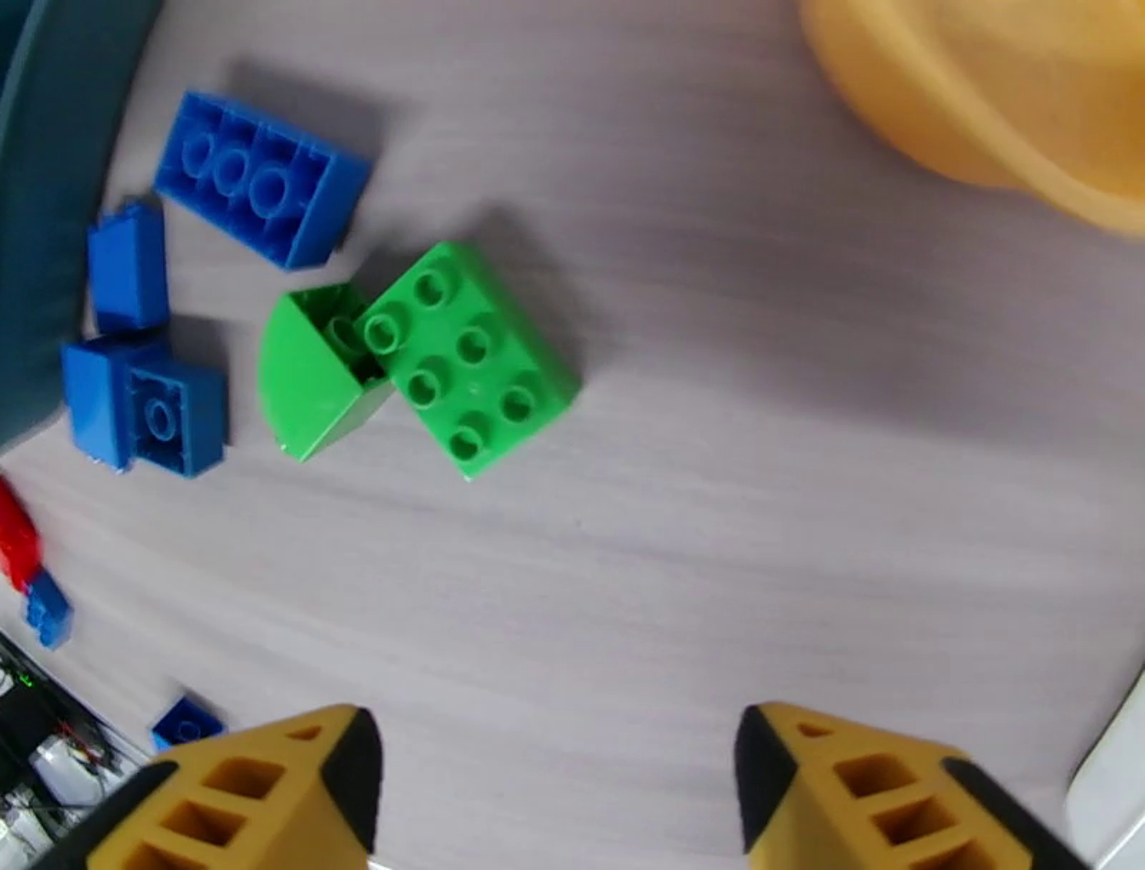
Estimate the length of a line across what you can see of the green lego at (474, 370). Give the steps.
Actual size: about 4.6 cm
Edges: (401, 277), (528, 437)
Apparent size = sqrt((528 - 401)^2 + (437 - 277)^2) = 204 px
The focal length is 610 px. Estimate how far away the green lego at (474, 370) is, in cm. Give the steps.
Depth = focal length * actual size / apparent size = 610 * 4.6 / 204 = 13.8 cm
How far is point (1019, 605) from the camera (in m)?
0.141
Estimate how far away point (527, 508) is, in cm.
16.1
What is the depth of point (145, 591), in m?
0.218
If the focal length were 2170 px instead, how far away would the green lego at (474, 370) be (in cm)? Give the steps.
Depth = focal length * actual size / apparent size = 2170 * 4.6 / 204 = 48.9 cm
